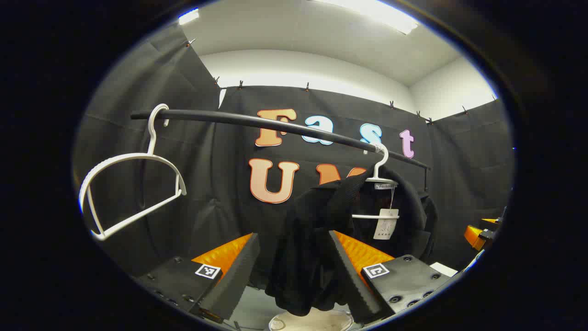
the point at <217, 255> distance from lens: 8.4 centimetres
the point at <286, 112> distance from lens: 109.8 centimetres
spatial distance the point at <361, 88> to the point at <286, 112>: 165.2 centimetres
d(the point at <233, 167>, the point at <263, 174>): 26.3 centimetres
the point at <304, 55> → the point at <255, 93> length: 153.2 centimetres
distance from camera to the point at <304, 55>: 174.1 centimetres
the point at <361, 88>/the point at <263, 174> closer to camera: the point at <263, 174>
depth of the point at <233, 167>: 105.8 centimetres
